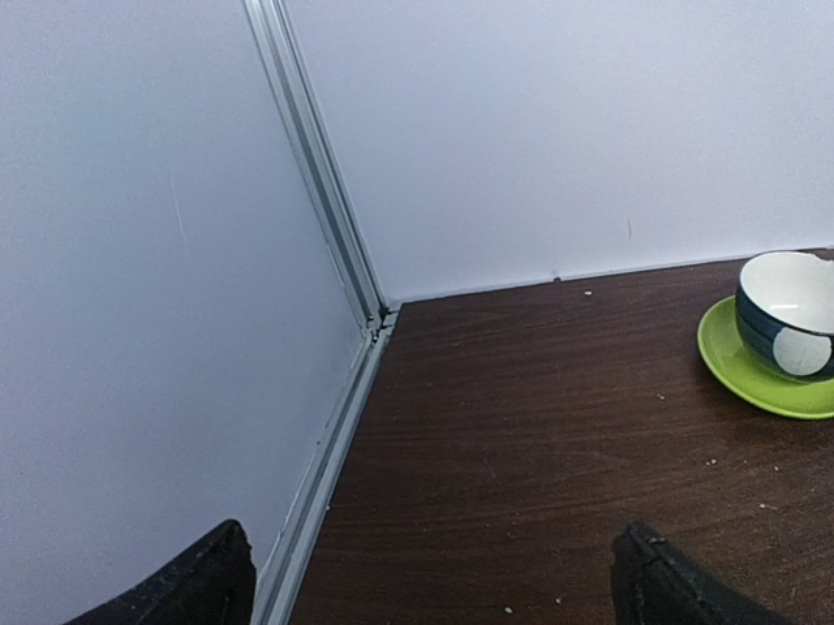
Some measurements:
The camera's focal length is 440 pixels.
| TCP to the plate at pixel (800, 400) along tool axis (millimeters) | 121 |
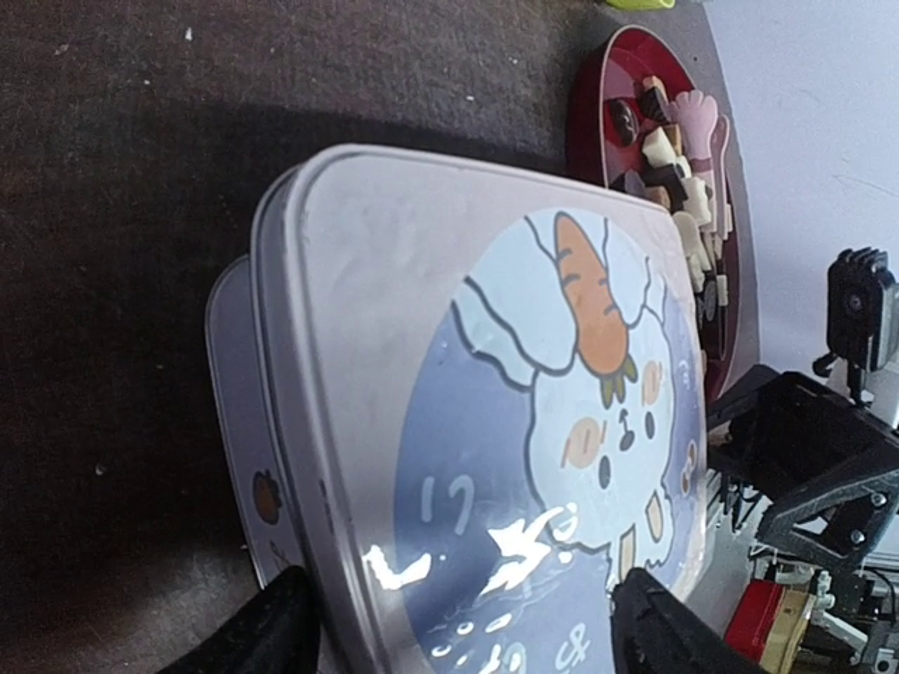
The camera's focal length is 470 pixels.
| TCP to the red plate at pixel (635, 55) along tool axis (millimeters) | 319 |
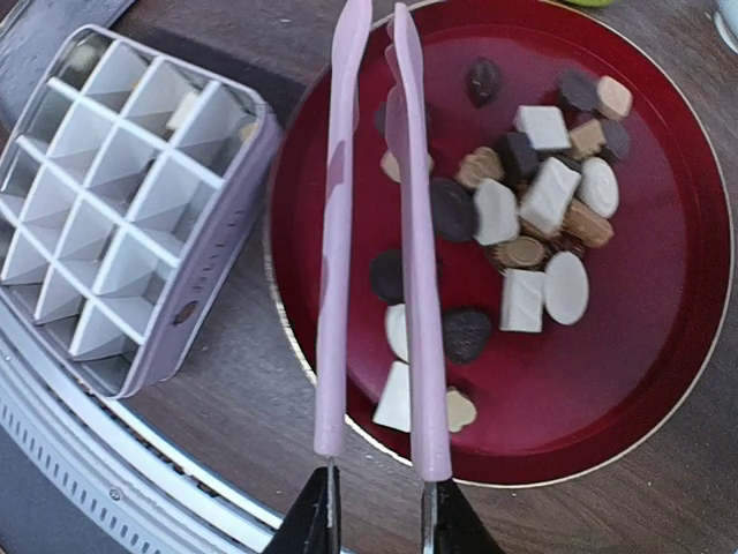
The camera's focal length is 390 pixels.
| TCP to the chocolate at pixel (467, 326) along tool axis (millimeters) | 110 |
